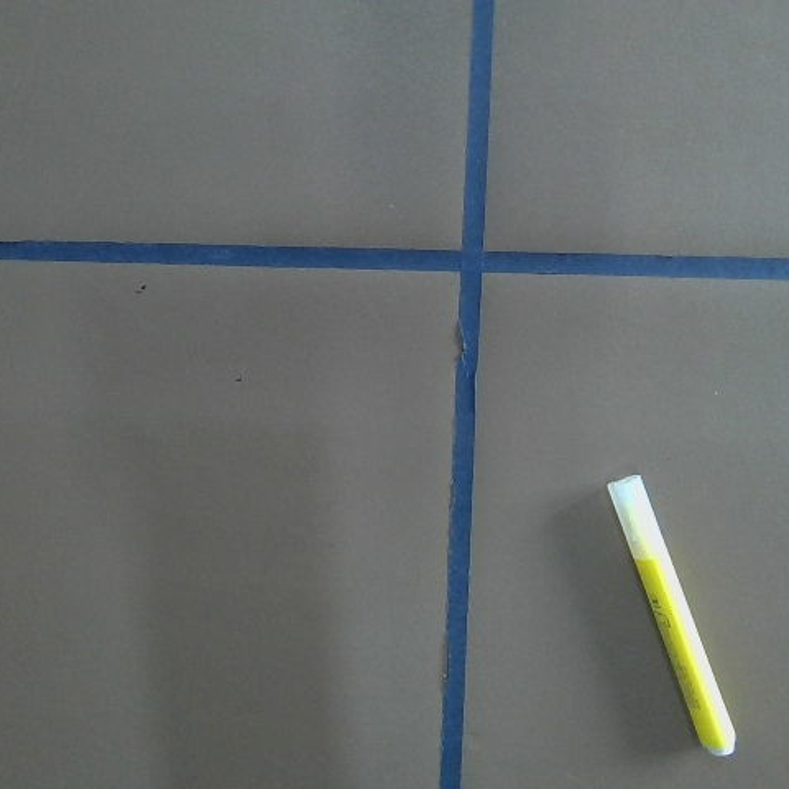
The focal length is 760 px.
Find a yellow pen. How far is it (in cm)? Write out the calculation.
Pixel: (682, 645)
Edge pixels: (622, 480), (724, 754)
Size in the image = √((724 − 622)² + (754 − 480)²) = 292 px
True size ≈ 13.3 cm
Depth = focal length × true size ÷ size in the image = 760 × 13.3 ÷ 292 = 34.6 cm
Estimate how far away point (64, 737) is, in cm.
37.6
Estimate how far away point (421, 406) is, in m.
0.36
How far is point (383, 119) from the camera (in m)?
0.36
